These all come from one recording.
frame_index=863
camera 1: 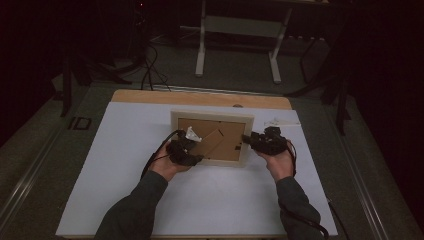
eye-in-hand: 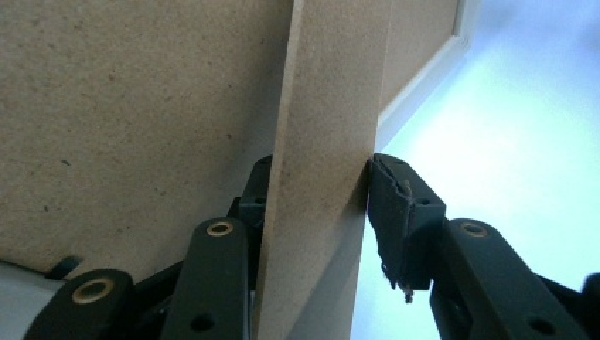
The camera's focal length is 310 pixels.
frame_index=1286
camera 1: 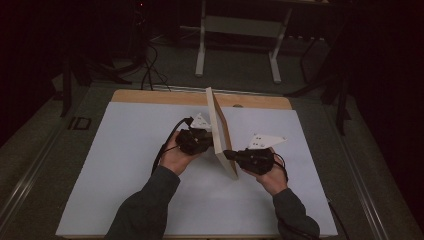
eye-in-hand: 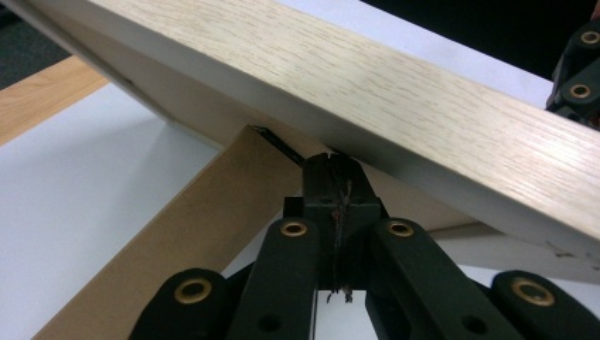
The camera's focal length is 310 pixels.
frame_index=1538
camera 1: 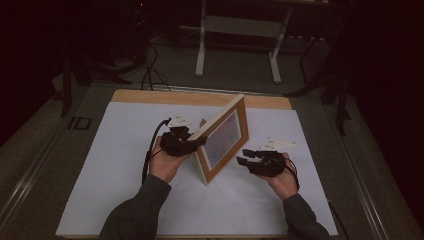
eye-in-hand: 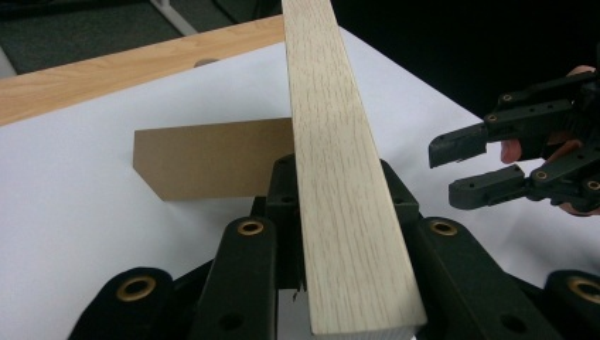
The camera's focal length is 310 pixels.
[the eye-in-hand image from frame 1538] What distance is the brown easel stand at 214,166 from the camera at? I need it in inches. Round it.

10 in

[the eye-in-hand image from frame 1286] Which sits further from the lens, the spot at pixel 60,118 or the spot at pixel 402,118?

the spot at pixel 60,118

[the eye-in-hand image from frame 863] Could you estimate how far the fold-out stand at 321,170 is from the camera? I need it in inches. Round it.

3 in

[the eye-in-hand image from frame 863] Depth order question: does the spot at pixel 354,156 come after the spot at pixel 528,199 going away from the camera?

no

